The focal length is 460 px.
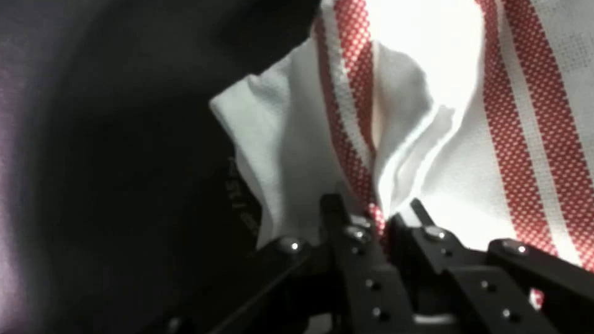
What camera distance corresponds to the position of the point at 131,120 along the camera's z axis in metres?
0.192

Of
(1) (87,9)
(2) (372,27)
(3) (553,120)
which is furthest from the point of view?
(1) (87,9)

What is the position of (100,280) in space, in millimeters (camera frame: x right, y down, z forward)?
(-83, 48, 191)

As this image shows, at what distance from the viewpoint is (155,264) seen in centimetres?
18.9

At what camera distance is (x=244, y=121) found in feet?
0.540

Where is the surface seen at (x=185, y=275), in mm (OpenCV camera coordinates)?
(-46, 45, 188)

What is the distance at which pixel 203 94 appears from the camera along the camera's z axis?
0.626ft

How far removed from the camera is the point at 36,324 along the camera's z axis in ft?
0.608

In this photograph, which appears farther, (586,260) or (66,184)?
(66,184)

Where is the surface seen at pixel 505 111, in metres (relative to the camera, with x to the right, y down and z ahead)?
(0.076, -0.020, 0.169)

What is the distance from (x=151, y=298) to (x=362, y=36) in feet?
0.439

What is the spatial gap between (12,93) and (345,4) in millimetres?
139

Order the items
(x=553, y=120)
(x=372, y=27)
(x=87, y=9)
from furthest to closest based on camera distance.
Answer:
(x=87, y=9), (x=553, y=120), (x=372, y=27)

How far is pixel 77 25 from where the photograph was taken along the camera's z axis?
0.187 meters

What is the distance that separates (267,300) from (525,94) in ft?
0.407

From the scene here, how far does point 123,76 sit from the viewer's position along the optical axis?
0.192m

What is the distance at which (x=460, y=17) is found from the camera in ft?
0.520

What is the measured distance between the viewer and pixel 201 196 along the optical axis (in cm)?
18.9

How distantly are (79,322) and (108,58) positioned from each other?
11.3 cm

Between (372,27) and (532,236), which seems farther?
(532,236)

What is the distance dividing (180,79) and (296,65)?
0.060 meters

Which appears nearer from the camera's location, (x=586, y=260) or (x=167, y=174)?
(x=586, y=260)

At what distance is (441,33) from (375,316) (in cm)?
10.2
